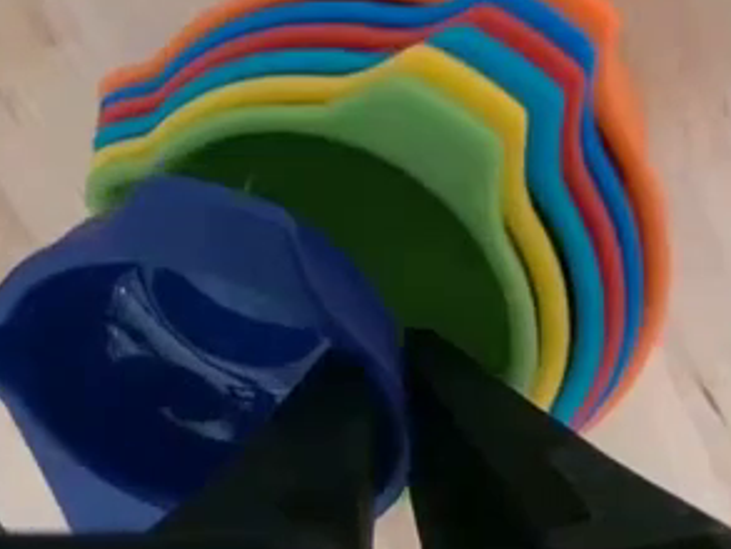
Point to a dark blue cup, then give the depth in m. (180, 348), 0.114 m
Locate a green cup and estimate the distance from the camera (m). (385, 230), 0.104 m
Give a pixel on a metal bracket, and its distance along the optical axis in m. Metal bracket not found.
